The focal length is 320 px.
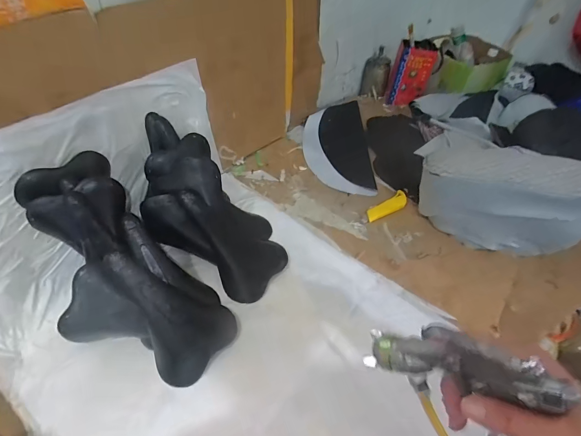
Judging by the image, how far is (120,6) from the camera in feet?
1.720

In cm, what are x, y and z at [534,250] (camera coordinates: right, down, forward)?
(53.5, 7.1, 70.4)

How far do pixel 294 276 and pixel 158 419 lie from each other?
343 mm

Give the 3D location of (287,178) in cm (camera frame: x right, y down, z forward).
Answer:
(-0.9, -10.7, 86.6)

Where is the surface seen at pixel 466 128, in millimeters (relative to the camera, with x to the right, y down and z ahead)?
(457, -233, 834)

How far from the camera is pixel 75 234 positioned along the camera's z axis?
559 mm

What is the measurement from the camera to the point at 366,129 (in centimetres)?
101.4

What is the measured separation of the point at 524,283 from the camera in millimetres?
753

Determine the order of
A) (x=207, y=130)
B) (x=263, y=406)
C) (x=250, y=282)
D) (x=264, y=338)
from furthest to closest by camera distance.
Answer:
(x=207, y=130), (x=250, y=282), (x=264, y=338), (x=263, y=406)

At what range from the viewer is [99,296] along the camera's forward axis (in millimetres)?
553

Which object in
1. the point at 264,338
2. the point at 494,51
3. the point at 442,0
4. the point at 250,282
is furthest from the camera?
the point at 442,0

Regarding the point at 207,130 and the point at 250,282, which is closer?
the point at 250,282

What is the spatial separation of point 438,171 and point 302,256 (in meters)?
0.354

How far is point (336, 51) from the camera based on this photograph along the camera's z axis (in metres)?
1.005

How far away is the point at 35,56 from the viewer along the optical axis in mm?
485

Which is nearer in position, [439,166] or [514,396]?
[514,396]

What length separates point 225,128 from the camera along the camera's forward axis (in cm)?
80.5

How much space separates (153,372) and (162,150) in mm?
422

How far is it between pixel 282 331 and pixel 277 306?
0.180 ft

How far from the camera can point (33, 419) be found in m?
0.531

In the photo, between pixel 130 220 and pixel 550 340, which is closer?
pixel 130 220

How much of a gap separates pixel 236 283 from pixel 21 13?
54.7 cm

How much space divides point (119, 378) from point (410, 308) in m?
0.559
